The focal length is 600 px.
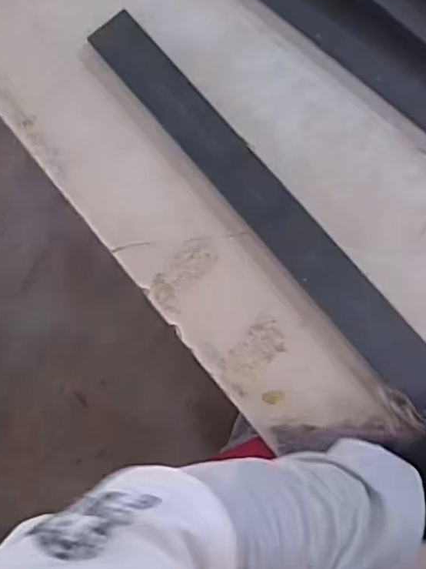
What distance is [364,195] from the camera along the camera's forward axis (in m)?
0.554

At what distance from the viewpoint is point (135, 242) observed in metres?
0.583

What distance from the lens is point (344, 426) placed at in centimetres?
51.8

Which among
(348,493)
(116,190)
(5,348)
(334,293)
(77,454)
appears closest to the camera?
(348,493)

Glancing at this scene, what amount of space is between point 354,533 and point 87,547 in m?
0.190

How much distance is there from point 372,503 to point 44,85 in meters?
0.497

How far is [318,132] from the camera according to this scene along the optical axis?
0.559m

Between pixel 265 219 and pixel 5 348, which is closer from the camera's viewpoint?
pixel 265 219

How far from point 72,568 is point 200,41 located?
498 mm

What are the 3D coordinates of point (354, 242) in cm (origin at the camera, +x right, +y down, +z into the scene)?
(13.5, -4.0, 55.5)

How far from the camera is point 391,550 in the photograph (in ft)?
1.307

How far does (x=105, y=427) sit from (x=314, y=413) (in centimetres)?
87.6

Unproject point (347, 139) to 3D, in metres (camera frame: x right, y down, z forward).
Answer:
(0.129, -0.138, 0.556)

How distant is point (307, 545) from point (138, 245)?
0.319m

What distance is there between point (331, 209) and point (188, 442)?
0.869m

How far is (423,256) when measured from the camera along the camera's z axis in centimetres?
54.2

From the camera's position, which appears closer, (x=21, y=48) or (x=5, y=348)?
(x=21, y=48)

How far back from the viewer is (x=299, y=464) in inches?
15.38

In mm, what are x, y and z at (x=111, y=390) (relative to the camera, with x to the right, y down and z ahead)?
(-216, 228, 1332)

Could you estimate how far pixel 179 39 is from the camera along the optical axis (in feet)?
1.970

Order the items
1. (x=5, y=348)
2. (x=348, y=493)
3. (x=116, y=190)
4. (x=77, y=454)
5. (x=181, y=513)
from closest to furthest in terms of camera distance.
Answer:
(x=181, y=513), (x=348, y=493), (x=116, y=190), (x=77, y=454), (x=5, y=348)

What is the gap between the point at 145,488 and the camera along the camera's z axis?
31.5 centimetres

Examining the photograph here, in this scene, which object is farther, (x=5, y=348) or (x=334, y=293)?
(x=5, y=348)
